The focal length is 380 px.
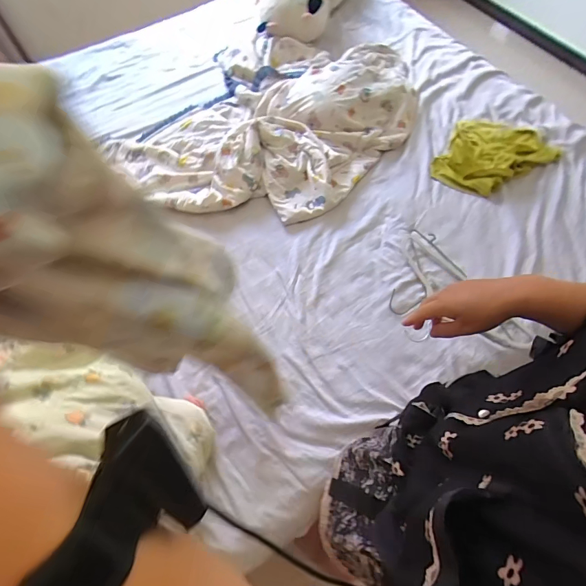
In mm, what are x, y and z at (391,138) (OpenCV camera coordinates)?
(294, -459, 1136)

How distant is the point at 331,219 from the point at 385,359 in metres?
0.415

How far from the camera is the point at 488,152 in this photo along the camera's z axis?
1.065 metres

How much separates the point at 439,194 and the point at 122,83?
1.191 metres

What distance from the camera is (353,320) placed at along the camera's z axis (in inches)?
37.04

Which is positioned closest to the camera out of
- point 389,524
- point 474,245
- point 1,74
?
point 1,74

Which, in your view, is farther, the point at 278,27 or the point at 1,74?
the point at 278,27

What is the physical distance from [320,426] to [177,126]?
105.4 centimetres

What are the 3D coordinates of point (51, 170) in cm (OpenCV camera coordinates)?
(-11.8, -6.0, 18.7)

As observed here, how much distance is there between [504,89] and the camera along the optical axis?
113.8 cm

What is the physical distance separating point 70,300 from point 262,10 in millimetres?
1456

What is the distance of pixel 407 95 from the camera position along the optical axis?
3.749 feet

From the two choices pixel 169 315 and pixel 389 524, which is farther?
pixel 169 315

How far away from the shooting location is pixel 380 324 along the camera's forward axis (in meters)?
0.928

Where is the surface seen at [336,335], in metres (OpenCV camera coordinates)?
(0.106, 0.103, 0.926)

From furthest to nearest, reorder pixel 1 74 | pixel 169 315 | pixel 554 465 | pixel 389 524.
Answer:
pixel 169 315, pixel 389 524, pixel 554 465, pixel 1 74

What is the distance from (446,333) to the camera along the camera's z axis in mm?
495

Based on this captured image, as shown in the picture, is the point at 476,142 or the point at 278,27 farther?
the point at 278,27

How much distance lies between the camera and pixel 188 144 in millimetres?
1210

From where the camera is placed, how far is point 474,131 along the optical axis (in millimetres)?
1105

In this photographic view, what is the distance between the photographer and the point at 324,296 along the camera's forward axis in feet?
3.203

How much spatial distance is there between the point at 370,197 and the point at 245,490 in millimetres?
800

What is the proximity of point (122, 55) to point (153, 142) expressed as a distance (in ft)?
1.751
